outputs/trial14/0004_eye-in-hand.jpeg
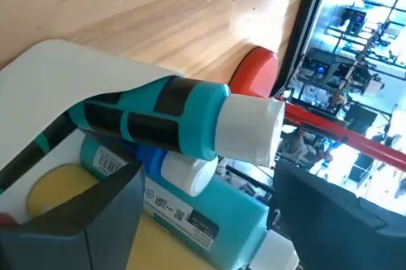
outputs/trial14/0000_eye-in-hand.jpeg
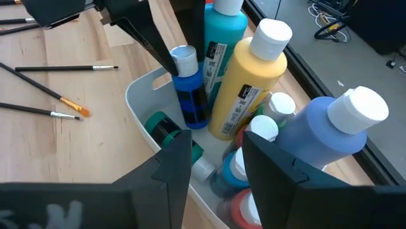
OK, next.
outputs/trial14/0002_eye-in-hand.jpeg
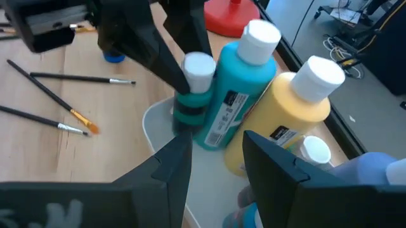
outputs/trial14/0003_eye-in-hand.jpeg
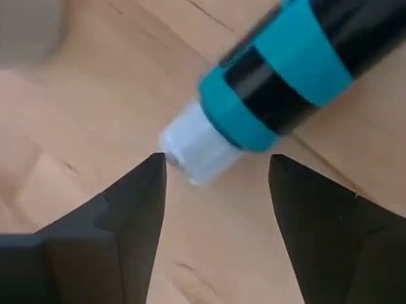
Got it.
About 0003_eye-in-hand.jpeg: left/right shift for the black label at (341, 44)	right by 1.1 in
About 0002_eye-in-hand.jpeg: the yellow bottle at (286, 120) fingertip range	2.8 in
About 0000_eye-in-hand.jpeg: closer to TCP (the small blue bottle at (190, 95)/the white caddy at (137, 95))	the small blue bottle
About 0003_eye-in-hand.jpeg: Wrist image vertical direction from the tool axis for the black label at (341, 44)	up
